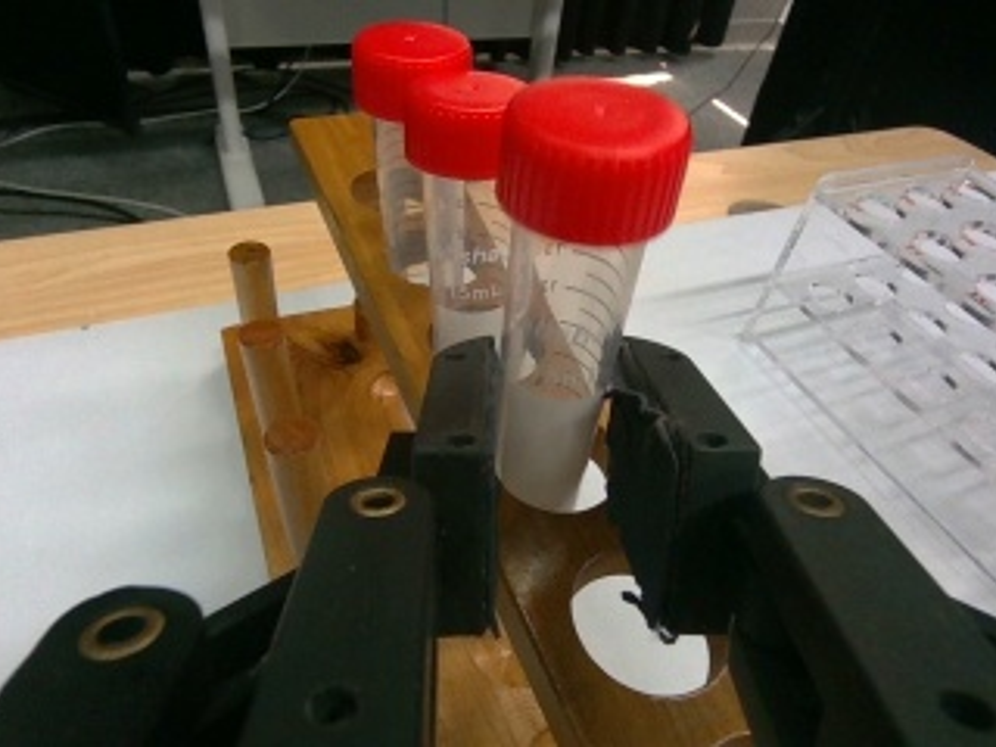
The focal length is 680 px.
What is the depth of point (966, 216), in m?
0.229
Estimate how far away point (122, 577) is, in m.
0.180
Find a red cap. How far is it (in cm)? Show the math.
Pixel: (596, 132)
Edge pixels: (501, 150), (683, 173)
Size in pixels = sqrt((683 - 501)**2 + (173 - 150)**2) = 183 px
Physical size ~ 1.8 cm
Depth = focal length * physical size / size in pixels = 680 * 1.8 / 183 = 6.7 cm
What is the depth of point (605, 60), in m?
2.223
